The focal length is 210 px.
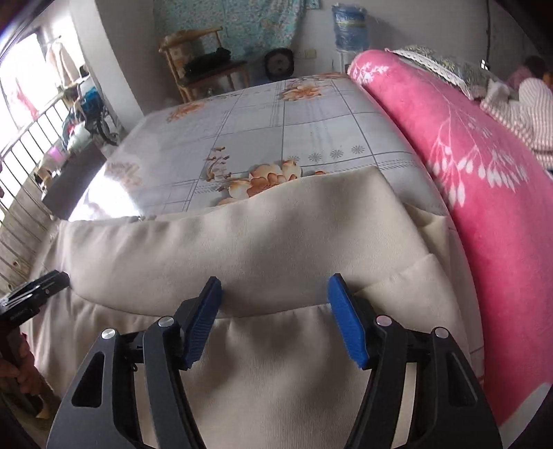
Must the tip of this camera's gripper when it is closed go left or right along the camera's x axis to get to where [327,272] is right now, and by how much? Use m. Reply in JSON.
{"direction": "right", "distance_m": 0.030}

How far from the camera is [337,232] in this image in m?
0.13

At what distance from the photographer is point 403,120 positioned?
25.0 centimetres

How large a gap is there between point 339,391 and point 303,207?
4.45 inches

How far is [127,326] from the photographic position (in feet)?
0.36

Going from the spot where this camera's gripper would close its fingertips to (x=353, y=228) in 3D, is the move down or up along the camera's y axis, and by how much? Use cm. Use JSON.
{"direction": "up", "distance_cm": 3.7}

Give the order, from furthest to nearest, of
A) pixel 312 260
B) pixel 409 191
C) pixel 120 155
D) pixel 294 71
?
pixel 294 71 → pixel 120 155 → pixel 409 191 → pixel 312 260

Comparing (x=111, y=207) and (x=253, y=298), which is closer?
(x=253, y=298)

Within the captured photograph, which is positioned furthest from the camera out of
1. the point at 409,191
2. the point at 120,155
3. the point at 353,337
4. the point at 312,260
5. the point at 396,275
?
the point at 120,155

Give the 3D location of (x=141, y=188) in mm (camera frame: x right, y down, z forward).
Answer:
(-193, -59, 263)

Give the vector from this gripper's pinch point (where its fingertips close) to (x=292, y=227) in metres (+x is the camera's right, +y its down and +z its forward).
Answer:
(0.011, -0.037, 0.003)

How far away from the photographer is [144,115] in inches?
48.58

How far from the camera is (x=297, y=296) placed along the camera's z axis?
0.376ft

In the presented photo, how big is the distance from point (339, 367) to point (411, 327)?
0.04 meters

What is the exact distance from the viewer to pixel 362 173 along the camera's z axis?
0.14 m

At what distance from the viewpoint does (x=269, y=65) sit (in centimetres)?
118.5

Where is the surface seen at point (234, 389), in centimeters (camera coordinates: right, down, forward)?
(-2.2, 9.0, 9.2)

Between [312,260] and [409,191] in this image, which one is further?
[409,191]

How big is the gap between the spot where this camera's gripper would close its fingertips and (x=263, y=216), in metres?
0.05

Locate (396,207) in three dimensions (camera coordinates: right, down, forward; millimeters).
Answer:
(80, -14, 121)

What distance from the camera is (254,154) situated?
0.813 ft

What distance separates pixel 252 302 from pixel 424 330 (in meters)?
0.10

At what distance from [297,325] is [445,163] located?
0.749ft

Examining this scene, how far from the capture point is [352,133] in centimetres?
22.8

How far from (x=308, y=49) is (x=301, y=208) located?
5.969 ft

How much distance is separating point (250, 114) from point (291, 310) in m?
0.32

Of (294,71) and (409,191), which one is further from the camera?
(294,71)
